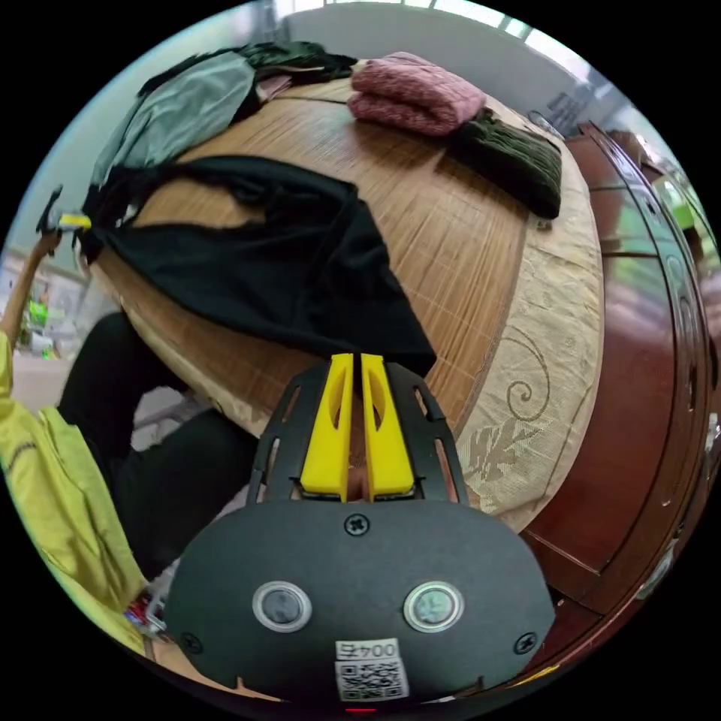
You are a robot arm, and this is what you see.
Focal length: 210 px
Question: Along the viewing direction, how far away is pixel (345,226)?
Answer: 251 millimeters.

Question: Work out how far pixel (317,451) is from the camera's viewpoint.
Answer: 69 millimeters.

Question: depth from camera for pixel (347,251)
Answer: 247 millimeters.

Question: Guess how far pixel (490,239) is from the lens.
Answer: 304 millimeters.

Question: Along the viewing direction, how far away is pixel (286,272)?
Answer: 276 millimeters.

